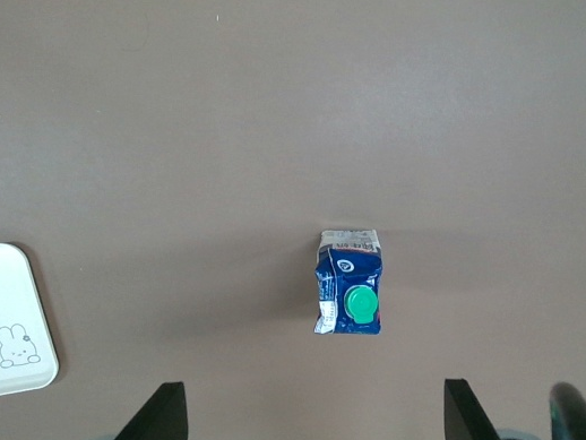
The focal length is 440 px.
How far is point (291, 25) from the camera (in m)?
0.57
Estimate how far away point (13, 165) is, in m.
0.60
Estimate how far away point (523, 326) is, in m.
0.64
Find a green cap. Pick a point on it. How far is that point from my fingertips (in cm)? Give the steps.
Where the fingertips would meet: at (315, 387), depth: about 16.4 cm
Green cap: at (360, 299), depth: about 42.0 cm
Ahead = object depth - fingertip depth = 42.0 - 16.4 = 25.6 cm
Right of the fingertips: about 2.6 cm
Down from the fingertips: about 0.8 cm
Distance = sqrt(ahead^2 + right^2 + down^2) = sqrt(25.6^2 + 2.6^2 + 0.8^2) = 25.7 cm
